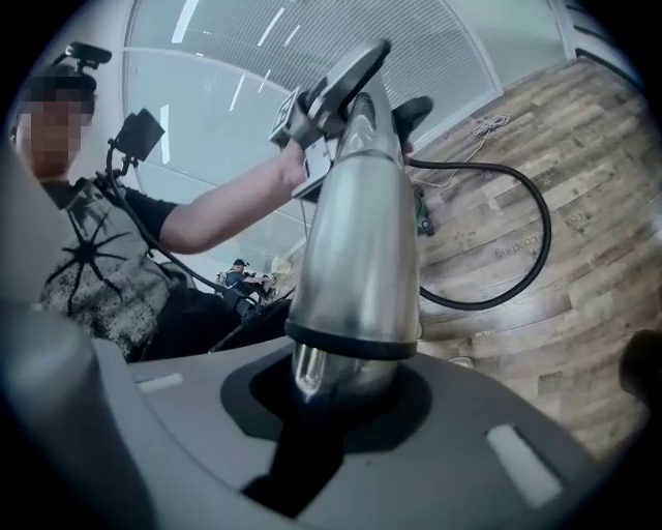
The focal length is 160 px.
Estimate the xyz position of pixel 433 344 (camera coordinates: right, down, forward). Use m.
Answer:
(0.471, 0.391, 0.594)

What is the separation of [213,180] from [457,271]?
1962 millimetres

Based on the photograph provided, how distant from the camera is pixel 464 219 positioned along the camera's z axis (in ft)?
2.049

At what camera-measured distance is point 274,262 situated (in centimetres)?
214.2

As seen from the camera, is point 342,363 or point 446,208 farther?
point 446,208

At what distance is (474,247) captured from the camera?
0.564 metres

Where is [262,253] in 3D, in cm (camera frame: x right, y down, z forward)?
(-113.6, -10.2, 243.2)

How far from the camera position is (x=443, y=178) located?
2.499 ft

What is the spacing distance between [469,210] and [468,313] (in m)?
0.492

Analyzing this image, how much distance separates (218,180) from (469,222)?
6.266ft

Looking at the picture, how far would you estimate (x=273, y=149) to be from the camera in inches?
39.62

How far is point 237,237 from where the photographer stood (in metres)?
2.029

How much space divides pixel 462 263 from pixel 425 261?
19.1 cm

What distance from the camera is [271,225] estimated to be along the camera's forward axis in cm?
181.6

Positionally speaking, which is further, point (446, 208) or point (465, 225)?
point (446, 208)

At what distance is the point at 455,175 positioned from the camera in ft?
2.289

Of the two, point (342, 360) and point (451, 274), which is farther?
point (451, 274)
